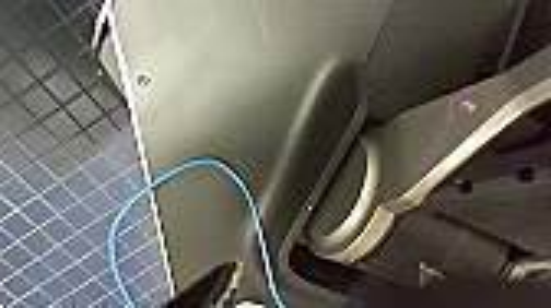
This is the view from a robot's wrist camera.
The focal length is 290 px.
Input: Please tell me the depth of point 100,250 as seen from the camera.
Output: Close to 0.623 m.
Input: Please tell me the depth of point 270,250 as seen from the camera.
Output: Close to 0.290 m.
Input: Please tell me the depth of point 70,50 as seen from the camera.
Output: Close to 0.504 m.
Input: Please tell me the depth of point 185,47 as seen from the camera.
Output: Close to 0.255 m.
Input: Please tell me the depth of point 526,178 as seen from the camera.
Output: Close to 0.162 m.
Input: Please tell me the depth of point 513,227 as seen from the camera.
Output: Close to 0.203 m.
